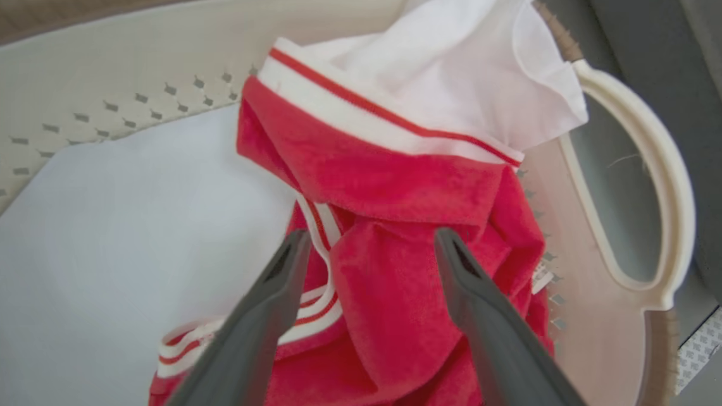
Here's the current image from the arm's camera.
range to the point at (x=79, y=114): 14.2 centimetres
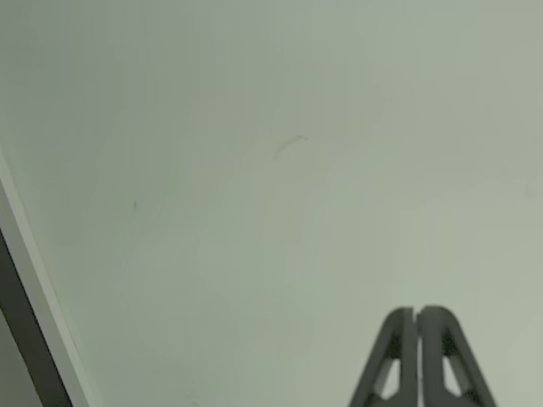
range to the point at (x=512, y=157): 53.2 centimetres
